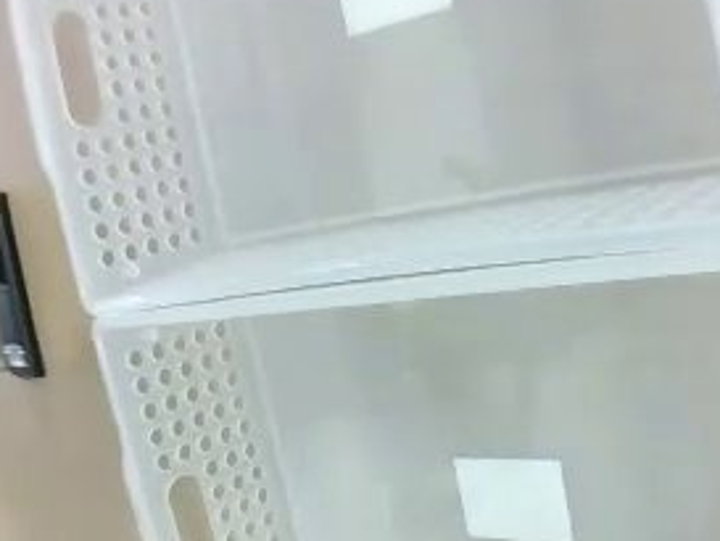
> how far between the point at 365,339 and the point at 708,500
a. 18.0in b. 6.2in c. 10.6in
b.
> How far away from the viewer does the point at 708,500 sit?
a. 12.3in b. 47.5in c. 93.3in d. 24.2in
a.
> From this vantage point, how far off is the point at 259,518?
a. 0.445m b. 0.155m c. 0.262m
a.
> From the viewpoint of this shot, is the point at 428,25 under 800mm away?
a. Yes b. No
a.
